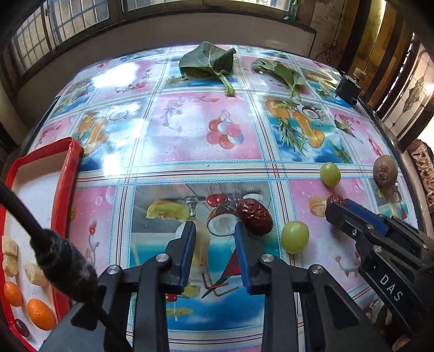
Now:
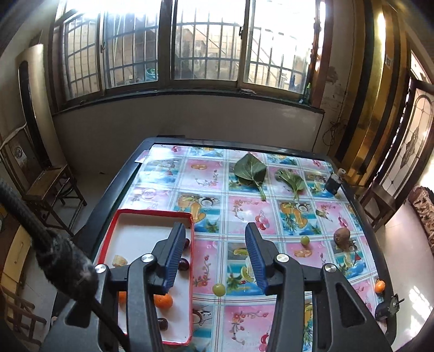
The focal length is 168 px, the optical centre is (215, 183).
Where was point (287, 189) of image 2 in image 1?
[277, 83]
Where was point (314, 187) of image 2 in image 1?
[321, 89]
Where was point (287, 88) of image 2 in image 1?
[269, 4]
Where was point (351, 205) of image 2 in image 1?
[378, 126]
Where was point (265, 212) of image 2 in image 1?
[233, 114]
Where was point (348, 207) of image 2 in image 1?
[374, 127]
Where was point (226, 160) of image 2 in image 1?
[169, 54]
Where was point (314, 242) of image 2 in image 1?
[346, 180]
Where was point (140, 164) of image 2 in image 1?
[59, 98]
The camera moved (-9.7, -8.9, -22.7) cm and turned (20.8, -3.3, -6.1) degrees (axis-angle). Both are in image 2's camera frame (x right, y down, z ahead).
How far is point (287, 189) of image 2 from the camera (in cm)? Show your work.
In image 1: (277, 83)
Lens distortion: too large to triangulate
Depth ~ 51.6 cm
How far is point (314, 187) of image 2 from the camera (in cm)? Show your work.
In image 1: (321, 89)
Lens distortion: too large to triangulate
Depth ~ 53.2 cm
